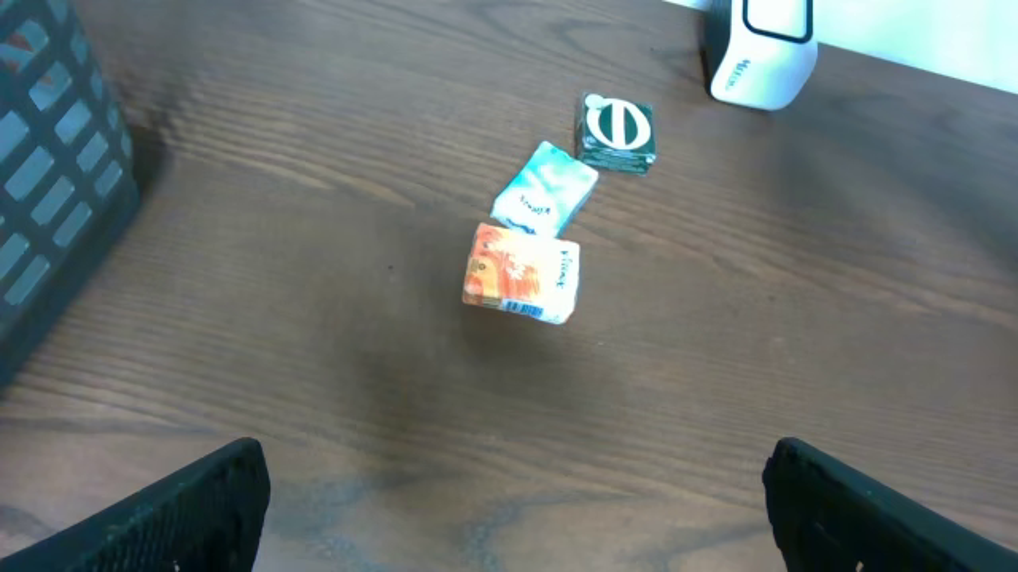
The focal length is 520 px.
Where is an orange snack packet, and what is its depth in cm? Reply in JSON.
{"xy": [520, 280], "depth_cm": 34.3}
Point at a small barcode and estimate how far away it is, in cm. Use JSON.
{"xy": [532, 310], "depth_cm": 34.6}
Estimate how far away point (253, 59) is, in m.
0.420
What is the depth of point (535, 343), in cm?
35.4
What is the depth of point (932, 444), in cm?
37.8
